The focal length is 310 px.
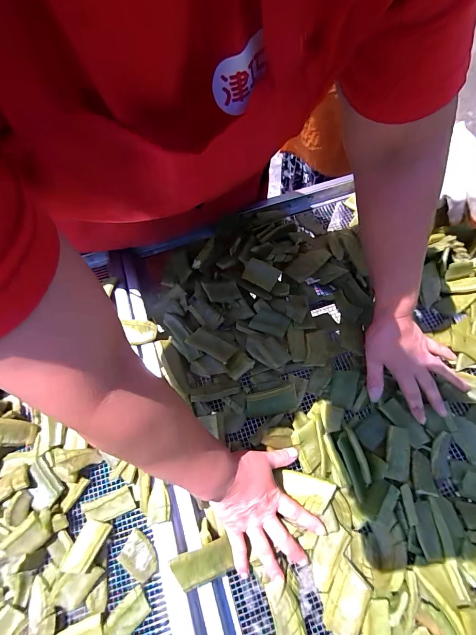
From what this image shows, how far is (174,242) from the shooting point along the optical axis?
53.4 centimetres

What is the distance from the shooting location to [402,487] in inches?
14.81

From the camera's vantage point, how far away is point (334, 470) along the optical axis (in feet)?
1.298

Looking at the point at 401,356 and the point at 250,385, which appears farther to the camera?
the point at 250,385

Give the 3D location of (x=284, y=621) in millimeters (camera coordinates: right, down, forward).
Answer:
(50, 327, 336)

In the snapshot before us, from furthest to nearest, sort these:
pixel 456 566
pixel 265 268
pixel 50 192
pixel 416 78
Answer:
pixel 265 268
pixel 456 566
pixel 416 78
pixel 50 192

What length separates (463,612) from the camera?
317 mm

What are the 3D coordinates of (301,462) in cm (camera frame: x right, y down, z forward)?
(8.3, 19.0, 40.9)

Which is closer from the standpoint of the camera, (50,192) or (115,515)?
(50,192)

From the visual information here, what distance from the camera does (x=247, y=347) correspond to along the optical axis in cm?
46.6

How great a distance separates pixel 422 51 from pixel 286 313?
324 millimetres

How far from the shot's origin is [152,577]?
0.367m

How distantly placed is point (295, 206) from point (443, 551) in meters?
0.518

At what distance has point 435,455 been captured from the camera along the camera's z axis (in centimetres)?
40.3

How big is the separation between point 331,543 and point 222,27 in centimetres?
48.3

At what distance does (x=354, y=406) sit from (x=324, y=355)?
8.0 cm

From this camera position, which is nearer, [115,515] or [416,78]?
[416,78]

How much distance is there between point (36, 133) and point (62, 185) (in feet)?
0.114

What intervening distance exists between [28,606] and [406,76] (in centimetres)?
62.4

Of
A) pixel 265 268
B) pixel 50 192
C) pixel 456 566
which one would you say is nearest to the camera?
pixel 50 192

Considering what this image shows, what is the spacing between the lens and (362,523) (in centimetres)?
38.4

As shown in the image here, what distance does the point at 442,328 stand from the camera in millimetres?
460

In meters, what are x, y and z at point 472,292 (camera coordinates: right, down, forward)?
(0.346, -0.036, 0.461)
